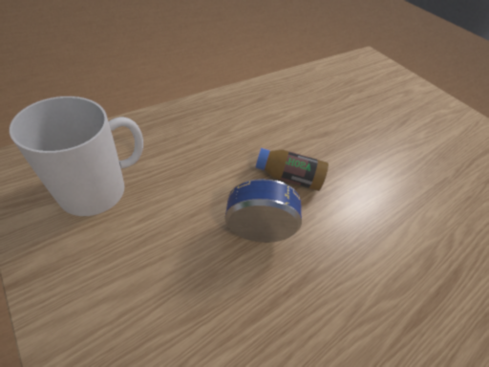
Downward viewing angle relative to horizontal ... 51 degrees
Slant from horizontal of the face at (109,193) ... 88 degrees
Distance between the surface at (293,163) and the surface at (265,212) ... 12 cm
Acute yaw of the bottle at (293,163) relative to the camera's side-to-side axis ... 15 degrees
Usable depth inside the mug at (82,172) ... 11 cm
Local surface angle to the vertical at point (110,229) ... 90 degrees
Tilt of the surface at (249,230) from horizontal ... 90 degrees
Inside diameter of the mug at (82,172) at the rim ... 8 cm
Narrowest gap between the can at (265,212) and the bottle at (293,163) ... 6 cm
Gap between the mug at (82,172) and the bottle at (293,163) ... 15 cm
